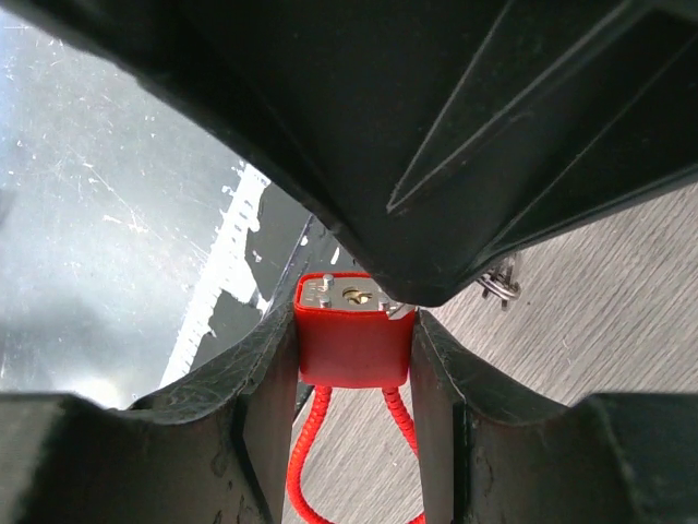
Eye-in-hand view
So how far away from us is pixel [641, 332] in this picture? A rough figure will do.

I'd say 10 inches.

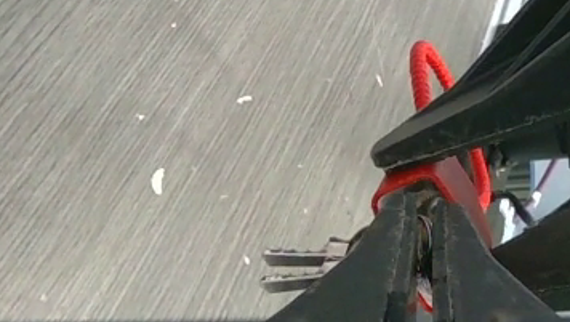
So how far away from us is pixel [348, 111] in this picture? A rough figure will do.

I'd say 16 inches.

